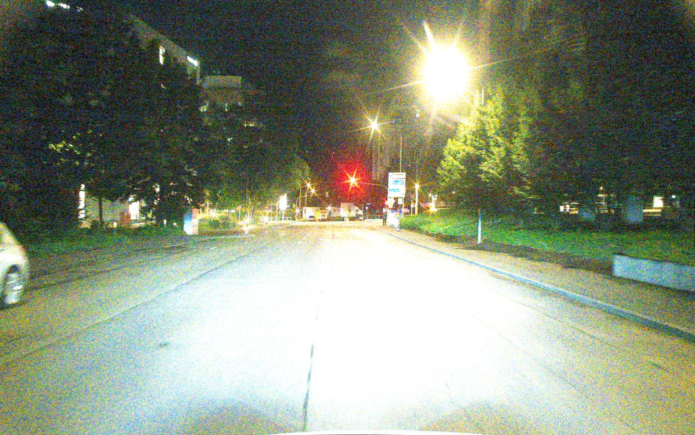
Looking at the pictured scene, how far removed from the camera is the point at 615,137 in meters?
15.2

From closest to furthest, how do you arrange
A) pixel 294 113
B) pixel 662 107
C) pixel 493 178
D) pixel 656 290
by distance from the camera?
pixel 656 290, pixel 662 107, pixel 493 178, pixel 294 113

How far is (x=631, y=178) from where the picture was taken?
1450 cm

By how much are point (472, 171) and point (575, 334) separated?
20.5 m

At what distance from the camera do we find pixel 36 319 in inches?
320

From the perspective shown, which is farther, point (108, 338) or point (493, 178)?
point (493, 178)

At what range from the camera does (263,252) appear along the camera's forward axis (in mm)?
22361

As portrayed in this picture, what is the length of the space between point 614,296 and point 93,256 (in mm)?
15060

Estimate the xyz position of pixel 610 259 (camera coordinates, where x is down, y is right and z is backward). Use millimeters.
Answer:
(1242, 7441, -16889)

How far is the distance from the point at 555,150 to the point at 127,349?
15332 millimetres

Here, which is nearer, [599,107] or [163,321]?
[163,321]

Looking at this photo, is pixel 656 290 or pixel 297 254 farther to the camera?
pixel 297 254

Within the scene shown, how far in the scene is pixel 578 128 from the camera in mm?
15975

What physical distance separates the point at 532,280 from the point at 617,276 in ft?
7.15

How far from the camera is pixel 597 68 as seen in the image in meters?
15.2

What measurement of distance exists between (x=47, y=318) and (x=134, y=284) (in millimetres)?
3853

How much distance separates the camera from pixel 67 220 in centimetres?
2064

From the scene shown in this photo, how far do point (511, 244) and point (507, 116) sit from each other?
5491mm

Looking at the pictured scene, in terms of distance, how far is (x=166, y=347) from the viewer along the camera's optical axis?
647cm

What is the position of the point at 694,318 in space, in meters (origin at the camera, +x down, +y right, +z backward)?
(1.47, 5.03, -8.60)

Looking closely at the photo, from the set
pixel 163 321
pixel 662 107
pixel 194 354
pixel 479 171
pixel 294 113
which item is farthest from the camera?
pixel 294 113

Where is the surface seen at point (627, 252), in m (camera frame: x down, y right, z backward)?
(0.98, 7.33, -15.66)

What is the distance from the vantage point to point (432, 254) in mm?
23583
